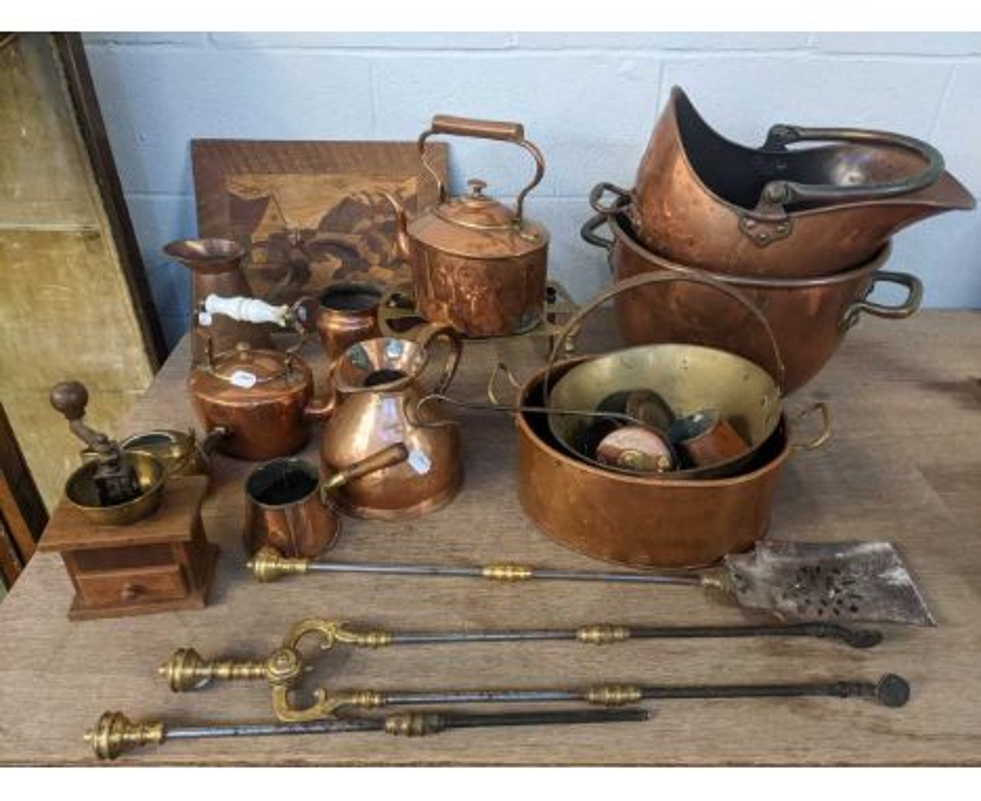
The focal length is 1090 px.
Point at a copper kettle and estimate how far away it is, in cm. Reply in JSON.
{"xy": [476, 246], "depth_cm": 136.3}
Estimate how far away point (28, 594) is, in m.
1.15
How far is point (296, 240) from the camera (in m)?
1.62
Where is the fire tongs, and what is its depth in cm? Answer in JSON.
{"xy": [594, 695], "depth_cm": 103.8}
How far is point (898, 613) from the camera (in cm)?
111.3
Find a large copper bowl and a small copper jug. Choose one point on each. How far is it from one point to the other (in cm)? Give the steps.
Large copper bowl: at (730, 323), depth ≈ 128.9 cm
Small copper jug: at (390, 422), depth ≈ 121.9 cm
Offset across the image ≈ 41.3 cm
Depth offset = 128.9 − 121.9 = 7.0 cm
Distance = √(offset across the image² + depth offset²) = √(41.3² + 7.0²) = 41.9 cm
